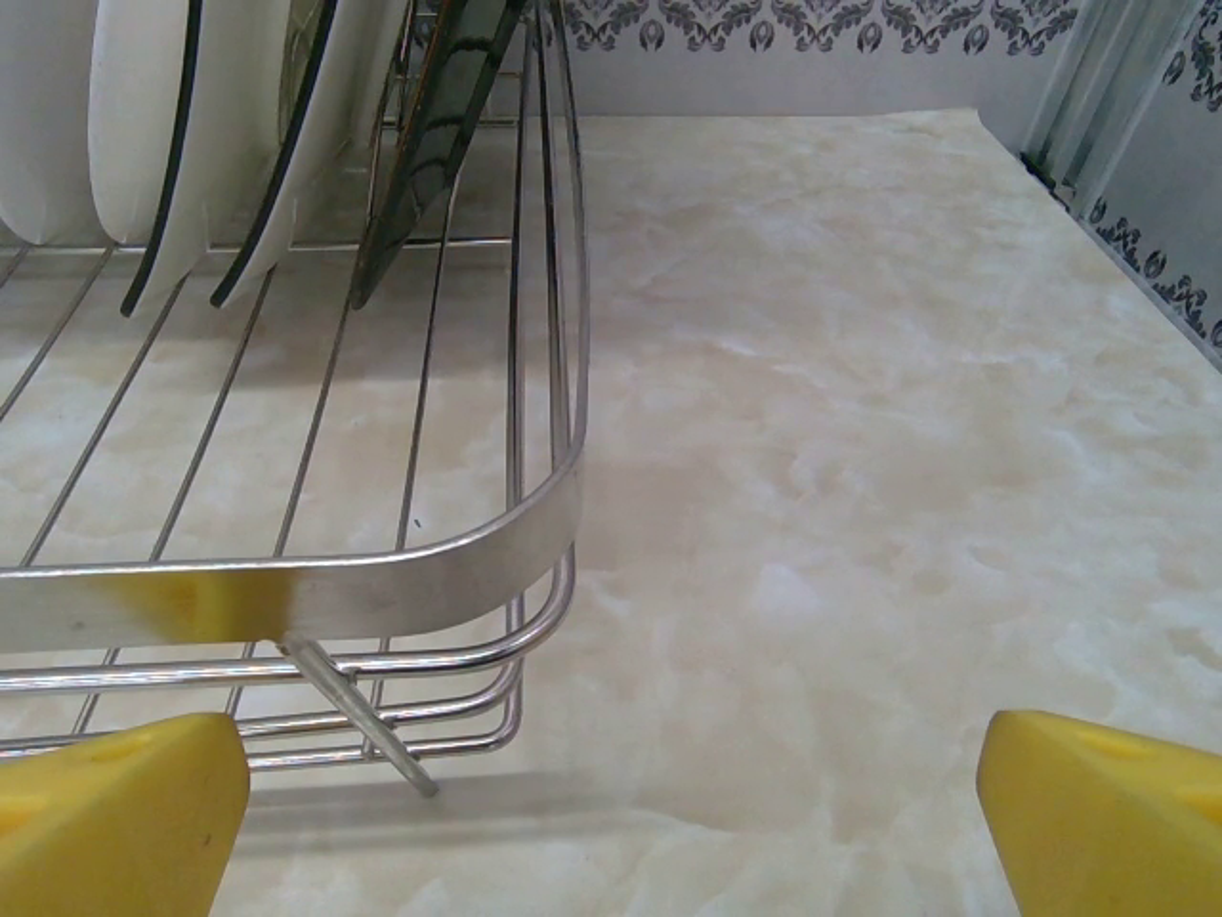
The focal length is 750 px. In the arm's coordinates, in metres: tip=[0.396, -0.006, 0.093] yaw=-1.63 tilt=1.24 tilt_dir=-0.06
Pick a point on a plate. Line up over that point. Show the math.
Plate: pixel (44, 33)
Going straight down, the gripper lands: below the picture
Gap right in the picture ≈ -0.157 m
Gap up in the picture ≈ 0.192 m
Picture right, in the arm's axes = (cos(yaw), sin(yaw)) = (cos(-1.63), sin(-1.63)) = (-0.059, -0.998)
Picture up, in the arm's axes = (-sin(yaw), cos(yaw)) = (0.998, -0.059)
Move = gap right × picture right + gap up × picture up = -0.157 × (-0.059, -0.998) + 0.192 × (0.998, -0.059) = (0.201, 0.145) m
Goal = tip + move = (0.396, -0.006) + (0.201, 0.145) = (0.597, 0.139) m
Length of the move = √(0.201² + 0.145²) = 0.248 m
Lined up to begin with (within 0.02 m)? 0.248 ≥ 0.02, so no
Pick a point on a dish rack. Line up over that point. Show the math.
Dish rack: pixel (396, 591)
Going straight down, the gripper lands: below the picture
Gap right in the picture ≈ -0.024 m
Gap up in the picture ≈ 0.007 m
Picture right, in the arm's axes = (cos(yaw), sin(yaw)) = (cos(-1.63), sin(-1.63)) = (-0.059, -0.998)
Picture up, in the arm's axes = (-sin(yaw), cos(yaw)) = (0.998, -0.059)
Move = gap right × picture right + gap up × picture up = -0.024 × (-0.059, -0.998) + 0.007 × (0.998, -0.059) = (0.008, 0.024) m
Goal = tip + move = (0.396, -0.006) + (0.008, 0.024) = (0.404, 0.018) m
Length of the move = √(0.008² + 0.024²) = 0.025 m
Lined up to begin with (within 0.02 m)? 0.025 ≥ 0.02, so no
